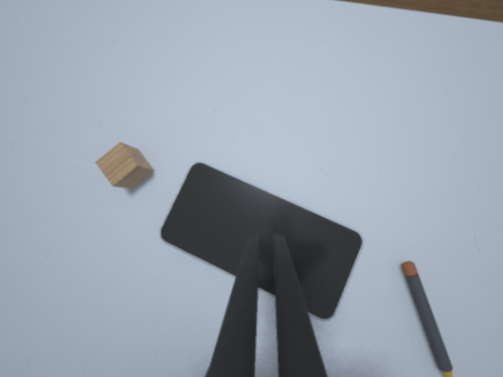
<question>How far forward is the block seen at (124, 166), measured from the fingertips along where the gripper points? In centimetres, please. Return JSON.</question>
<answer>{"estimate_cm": 8.5}</answer>
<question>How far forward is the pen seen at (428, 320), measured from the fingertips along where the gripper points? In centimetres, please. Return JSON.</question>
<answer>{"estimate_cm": 4.0}</answer>
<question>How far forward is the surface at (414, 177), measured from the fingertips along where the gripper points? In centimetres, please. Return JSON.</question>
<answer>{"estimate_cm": 8.8}</answer>
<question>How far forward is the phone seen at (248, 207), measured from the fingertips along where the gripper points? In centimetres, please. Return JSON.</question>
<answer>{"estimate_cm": 8.1}</answer>
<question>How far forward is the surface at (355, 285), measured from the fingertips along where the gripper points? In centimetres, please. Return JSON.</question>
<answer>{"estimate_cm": 6.0}</answer>
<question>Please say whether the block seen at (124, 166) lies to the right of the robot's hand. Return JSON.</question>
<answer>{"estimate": false}</answer>
